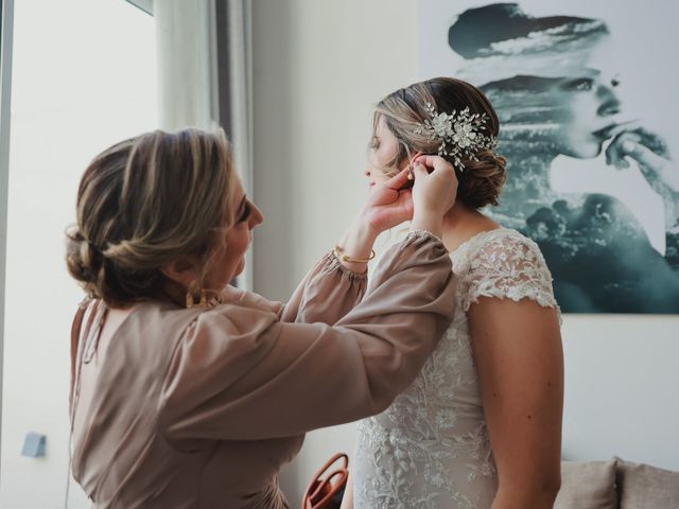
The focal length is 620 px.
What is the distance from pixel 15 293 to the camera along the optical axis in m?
2.28

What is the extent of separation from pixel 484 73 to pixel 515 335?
66.8 inches

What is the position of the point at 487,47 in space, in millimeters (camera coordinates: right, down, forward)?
(591, -828, 2490)

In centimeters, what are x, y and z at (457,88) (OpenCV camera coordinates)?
(25, -35, 130)

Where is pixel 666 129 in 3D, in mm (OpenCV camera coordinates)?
(1185, -451, 2258)

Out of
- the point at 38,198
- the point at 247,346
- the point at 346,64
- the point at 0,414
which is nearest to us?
the point at 247,346

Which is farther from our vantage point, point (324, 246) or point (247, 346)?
point (324, 246)

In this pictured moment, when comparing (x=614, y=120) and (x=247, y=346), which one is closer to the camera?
(x=247, y=346)

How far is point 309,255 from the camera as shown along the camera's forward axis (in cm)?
278

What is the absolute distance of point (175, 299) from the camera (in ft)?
3.30

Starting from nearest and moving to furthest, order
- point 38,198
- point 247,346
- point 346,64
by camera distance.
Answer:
1. point 247,346
2. point 38,198
3. point 346,64

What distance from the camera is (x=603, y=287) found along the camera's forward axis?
2.33 meters

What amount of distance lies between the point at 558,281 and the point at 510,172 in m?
0.46

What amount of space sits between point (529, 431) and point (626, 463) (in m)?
1.33

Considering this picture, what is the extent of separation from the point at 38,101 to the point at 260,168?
98 centimetres

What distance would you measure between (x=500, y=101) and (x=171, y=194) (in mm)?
1871

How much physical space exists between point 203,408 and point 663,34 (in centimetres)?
221

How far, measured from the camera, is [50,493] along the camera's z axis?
2.33 metres

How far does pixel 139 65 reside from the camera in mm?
2521

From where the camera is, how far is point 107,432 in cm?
91

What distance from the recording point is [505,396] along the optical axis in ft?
3.49

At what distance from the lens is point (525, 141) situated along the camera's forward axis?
2434 mm
